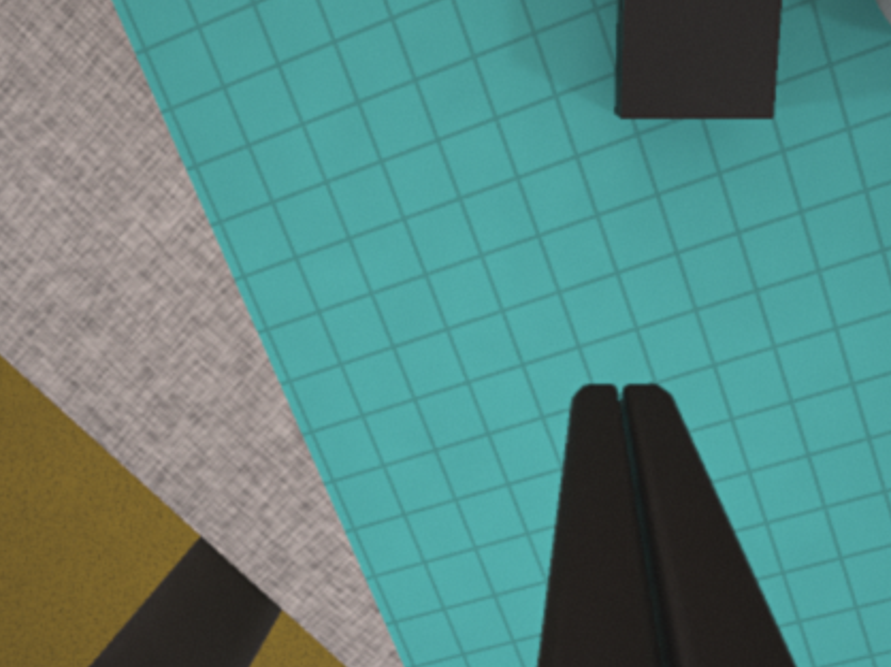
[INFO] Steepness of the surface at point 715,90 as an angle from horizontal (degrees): 0
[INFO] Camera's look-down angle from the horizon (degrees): 70
